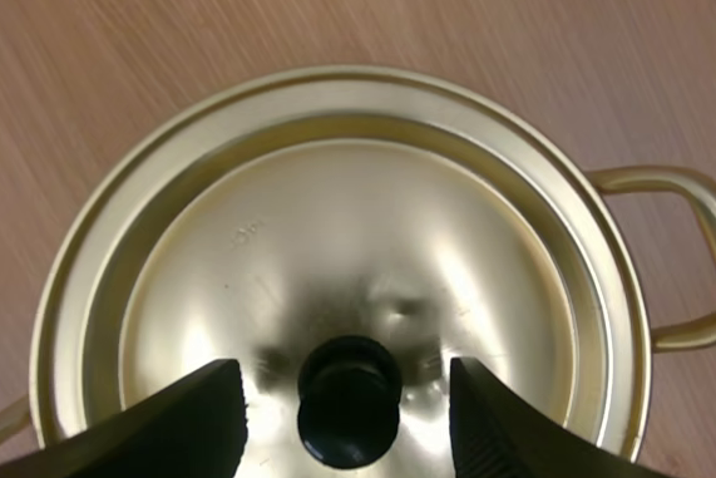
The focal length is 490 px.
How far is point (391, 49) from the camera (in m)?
0.202
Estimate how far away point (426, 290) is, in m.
0.138
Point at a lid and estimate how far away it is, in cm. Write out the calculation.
Pixel: (319, 206)
Edges: (40, 311), (642, 311)
Span in the image = 642 - 40 = 602 px
True span ~ 16.6 cm
Depth = focal length * true span / span in the image = 490 * 16.6 / 602 = 13.5 cm
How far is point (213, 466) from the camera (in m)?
0.112
